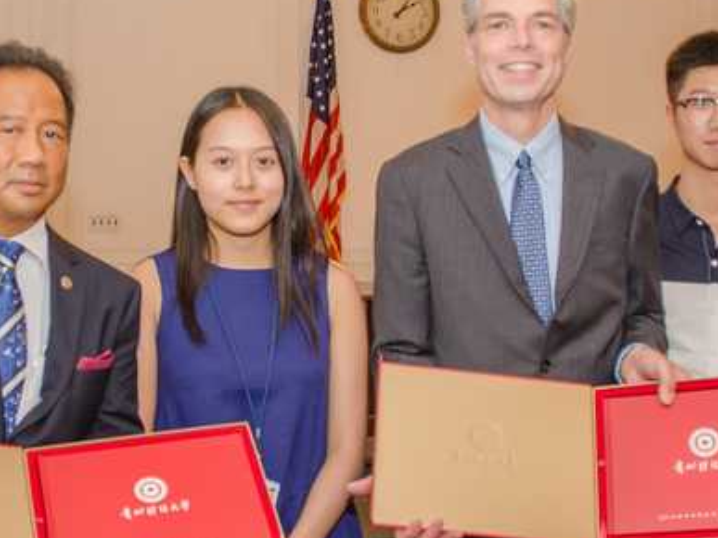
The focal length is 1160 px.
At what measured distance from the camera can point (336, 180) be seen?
7270 mm

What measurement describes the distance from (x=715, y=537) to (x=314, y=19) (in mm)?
6113

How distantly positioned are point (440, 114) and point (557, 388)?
6216 mm

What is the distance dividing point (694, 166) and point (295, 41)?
530cm

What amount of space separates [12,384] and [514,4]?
96cm

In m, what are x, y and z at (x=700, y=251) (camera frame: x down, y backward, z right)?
(-0.04, -2.42, 0.70)

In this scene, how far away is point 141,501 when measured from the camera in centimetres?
160

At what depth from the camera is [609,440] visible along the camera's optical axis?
1.71 meters

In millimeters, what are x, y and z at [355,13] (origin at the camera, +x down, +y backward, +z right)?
(-1648, -7596, -27)

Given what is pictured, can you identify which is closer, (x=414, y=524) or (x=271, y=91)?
(x=414, y=524)

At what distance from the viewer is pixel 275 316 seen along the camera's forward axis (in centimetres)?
196

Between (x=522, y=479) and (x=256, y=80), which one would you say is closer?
(x=522, y=479)

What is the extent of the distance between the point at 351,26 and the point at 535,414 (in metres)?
6.20

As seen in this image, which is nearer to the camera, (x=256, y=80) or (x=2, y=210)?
(x=2, y=210)

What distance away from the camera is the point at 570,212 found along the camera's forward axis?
6.08 ft

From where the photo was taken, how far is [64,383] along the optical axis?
1.69 m

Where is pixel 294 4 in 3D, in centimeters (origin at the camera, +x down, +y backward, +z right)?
(-168, -747, -42)

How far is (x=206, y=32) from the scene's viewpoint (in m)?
7.44

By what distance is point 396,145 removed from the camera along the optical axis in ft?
25.3

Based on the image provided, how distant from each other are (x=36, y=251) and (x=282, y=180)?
1.43 ft

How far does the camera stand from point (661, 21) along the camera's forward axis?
807cm
